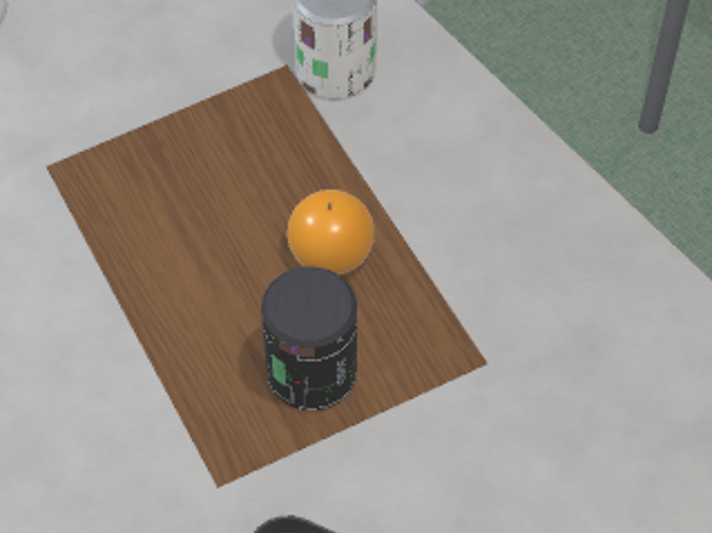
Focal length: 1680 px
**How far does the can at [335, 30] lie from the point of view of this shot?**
~1.47 meters

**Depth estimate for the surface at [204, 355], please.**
~1.41 meters

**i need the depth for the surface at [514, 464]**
~1.36 meters

